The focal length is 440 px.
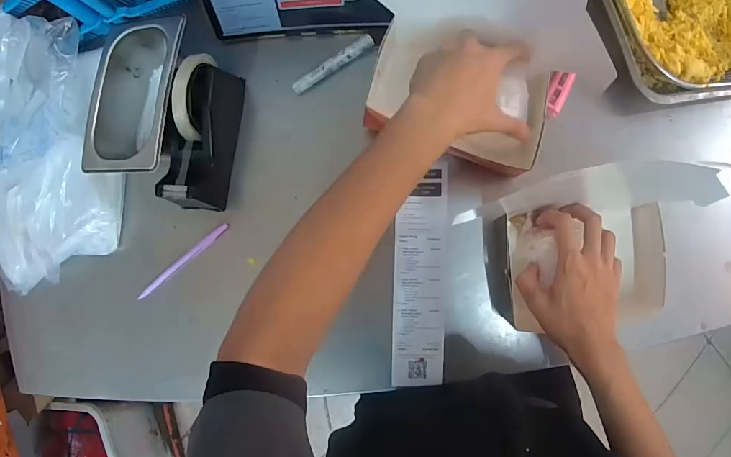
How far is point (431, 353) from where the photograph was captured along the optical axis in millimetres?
460

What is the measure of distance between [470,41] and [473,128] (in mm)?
85

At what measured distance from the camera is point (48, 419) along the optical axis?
1.049 meters

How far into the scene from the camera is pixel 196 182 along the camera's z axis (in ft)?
1.474

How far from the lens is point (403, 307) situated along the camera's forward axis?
1.542ft

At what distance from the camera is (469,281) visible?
1.512 feet

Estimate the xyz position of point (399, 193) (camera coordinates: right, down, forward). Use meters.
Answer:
(0.024, -0.025, 0.311)

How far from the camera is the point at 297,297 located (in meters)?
0.284

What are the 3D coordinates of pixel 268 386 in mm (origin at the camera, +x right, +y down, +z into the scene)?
(-71, 112, 299)

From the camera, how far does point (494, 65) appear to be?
362 mm

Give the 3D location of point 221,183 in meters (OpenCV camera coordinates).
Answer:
(-0.165, -0.052, 0.489)

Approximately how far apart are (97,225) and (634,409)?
0.606 metres

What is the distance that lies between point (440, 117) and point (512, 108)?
0.446 feet

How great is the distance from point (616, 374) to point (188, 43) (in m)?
0.598

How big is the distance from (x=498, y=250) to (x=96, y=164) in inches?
17.56

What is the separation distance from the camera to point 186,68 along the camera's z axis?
400 mm

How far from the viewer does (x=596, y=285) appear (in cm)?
37.0
